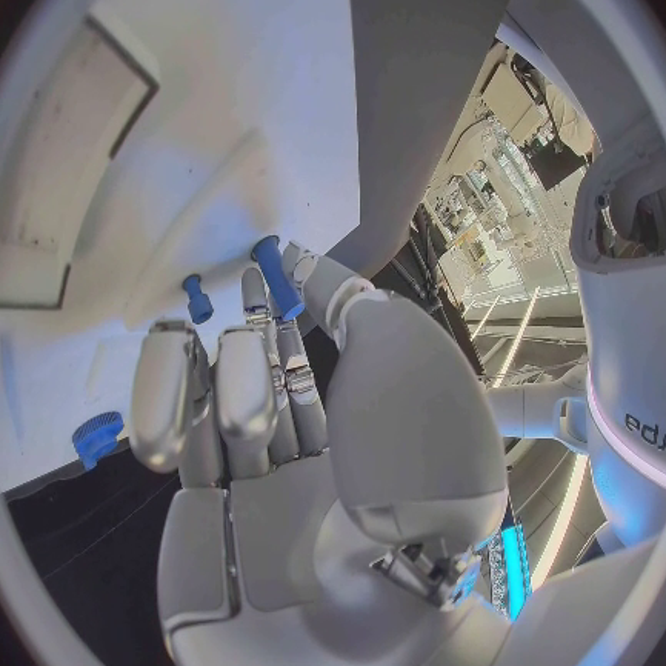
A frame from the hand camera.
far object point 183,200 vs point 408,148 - Point 408,148
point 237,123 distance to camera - 6.1 centimetres
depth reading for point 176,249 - 8.3 centimetres
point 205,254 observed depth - 10.2 centimetres
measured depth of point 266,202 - 10.9 centimetres
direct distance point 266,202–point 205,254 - 4.3 centimetres
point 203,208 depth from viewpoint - 7.9 centimetres
